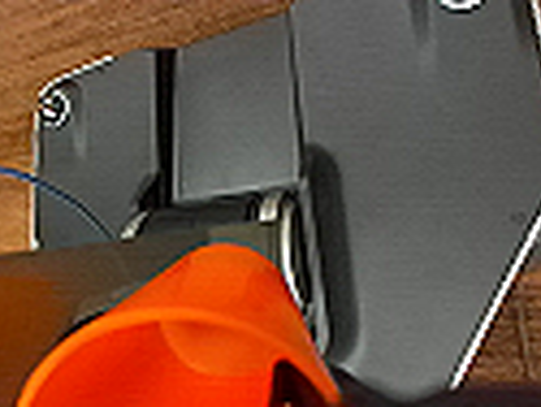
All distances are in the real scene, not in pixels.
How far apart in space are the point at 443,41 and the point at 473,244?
0.20m

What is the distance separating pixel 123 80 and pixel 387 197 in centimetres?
38.8

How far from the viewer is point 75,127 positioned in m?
0.55

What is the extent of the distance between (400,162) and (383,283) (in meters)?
0.12

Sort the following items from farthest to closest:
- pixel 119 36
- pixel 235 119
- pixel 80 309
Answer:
pixel 119 36, pixel 235 119, pixel 80 309

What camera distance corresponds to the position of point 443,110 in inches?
15.19

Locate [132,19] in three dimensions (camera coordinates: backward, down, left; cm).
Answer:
(-79.7, -38.2, 28.7)

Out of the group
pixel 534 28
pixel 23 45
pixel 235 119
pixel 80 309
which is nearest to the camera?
pixel 80 309

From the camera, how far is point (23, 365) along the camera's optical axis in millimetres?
146

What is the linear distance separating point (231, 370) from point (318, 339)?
21.5 cm

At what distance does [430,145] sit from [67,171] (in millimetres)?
477

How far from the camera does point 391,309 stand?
1.215 ft

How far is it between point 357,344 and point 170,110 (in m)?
0.38

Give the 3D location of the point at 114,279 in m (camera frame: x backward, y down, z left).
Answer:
(-0.192, 0.038, 0.078)

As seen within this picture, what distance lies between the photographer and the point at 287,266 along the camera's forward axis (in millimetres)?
327

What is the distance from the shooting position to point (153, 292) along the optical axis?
104 millimetres

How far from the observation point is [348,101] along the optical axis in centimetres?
41.5

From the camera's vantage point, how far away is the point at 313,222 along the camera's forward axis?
1.200 feet

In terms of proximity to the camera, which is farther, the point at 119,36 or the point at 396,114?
the point at 119,36

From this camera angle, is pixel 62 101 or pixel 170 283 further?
pixel 62 101

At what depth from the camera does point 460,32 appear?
390mm

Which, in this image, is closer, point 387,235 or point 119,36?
point 387,235

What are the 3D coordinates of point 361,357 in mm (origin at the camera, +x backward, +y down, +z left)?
(-373, 145, -85)
